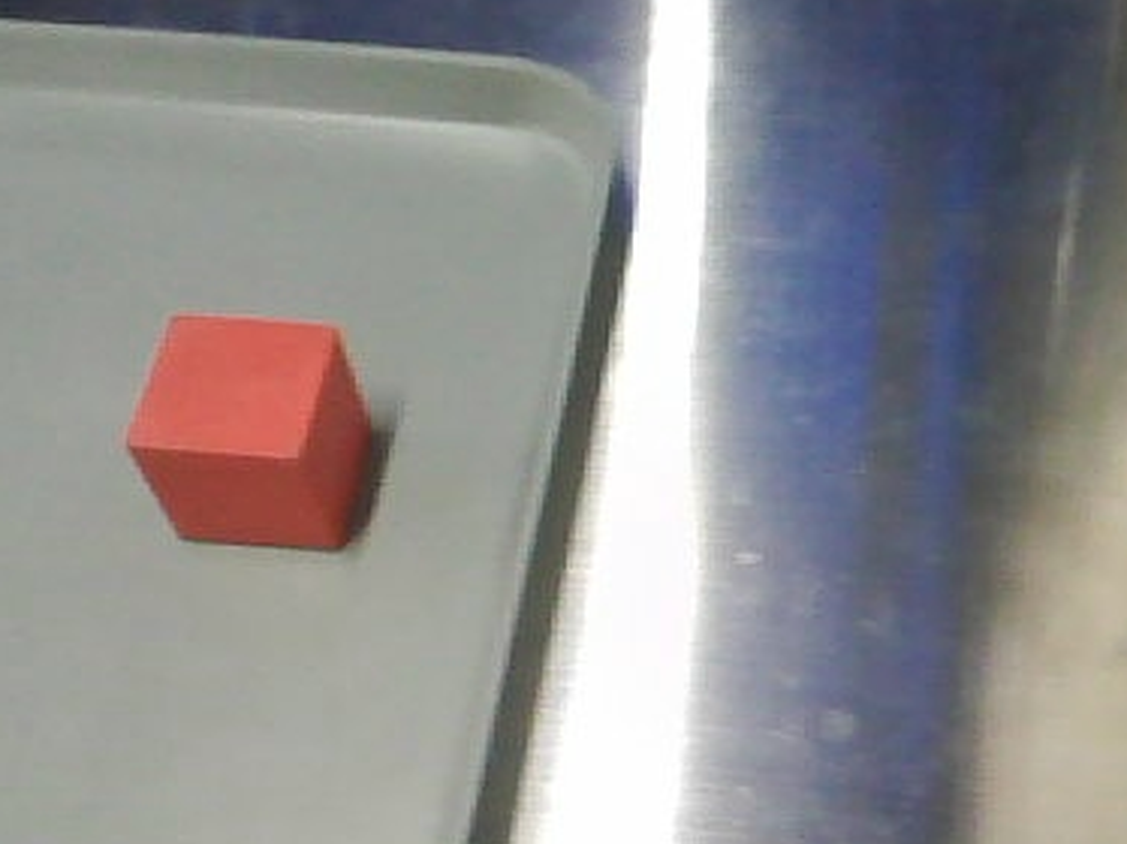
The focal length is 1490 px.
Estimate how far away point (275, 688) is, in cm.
30.9
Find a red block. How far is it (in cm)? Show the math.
Location: (251, 420)
Opposite edges: (134, 423), (369, 439)
Size in pixels = sqrt((369 - 134)^2 + (439 - 423)^2) = 236 px
True size ≈ 4.9 cm
Distance from the camera = focal length * true size / size in pixels = 1490 * 4.9 / 236 = 30.9 cm
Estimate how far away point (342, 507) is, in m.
0.326
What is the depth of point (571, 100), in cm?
38.7
